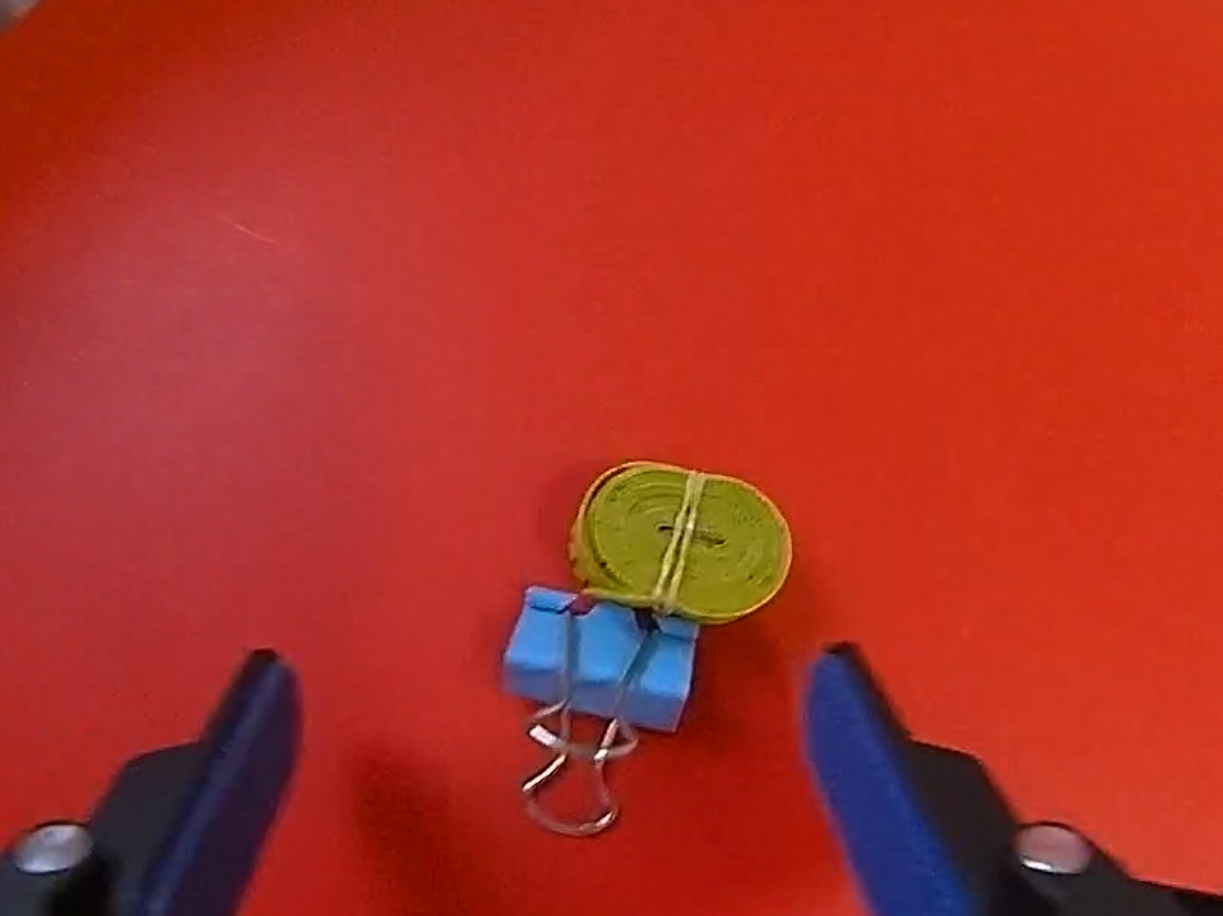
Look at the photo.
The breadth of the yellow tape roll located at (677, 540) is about 2 centimeters.
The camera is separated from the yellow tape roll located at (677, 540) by 12 centimeters.
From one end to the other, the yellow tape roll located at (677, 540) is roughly 3 centimeters.
